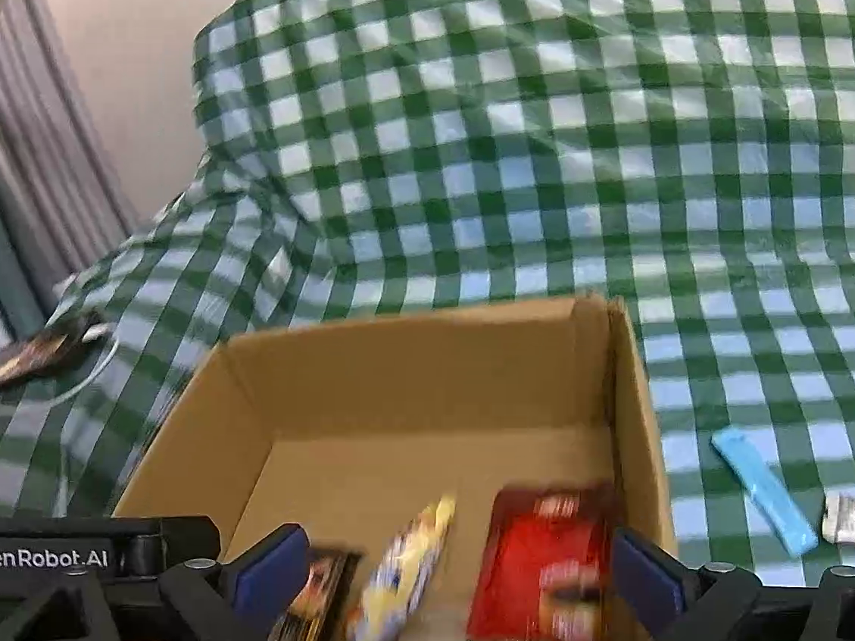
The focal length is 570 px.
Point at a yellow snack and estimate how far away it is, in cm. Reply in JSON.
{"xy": [403, 577], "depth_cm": 30.4}
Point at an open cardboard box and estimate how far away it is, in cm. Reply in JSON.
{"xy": [391, 365], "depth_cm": 38.5}
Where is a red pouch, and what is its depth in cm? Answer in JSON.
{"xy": [547, 566], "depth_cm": 30.5}
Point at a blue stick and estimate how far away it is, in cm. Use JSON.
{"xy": [762, 490], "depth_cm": 34.4}
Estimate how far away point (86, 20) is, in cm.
65.2
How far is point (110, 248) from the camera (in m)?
0.86
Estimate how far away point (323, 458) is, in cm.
42.2
